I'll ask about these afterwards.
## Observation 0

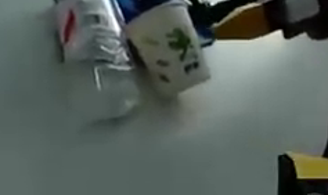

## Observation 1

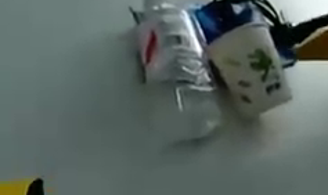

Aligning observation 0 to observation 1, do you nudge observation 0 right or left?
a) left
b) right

b

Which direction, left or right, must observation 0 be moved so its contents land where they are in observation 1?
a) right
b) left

a

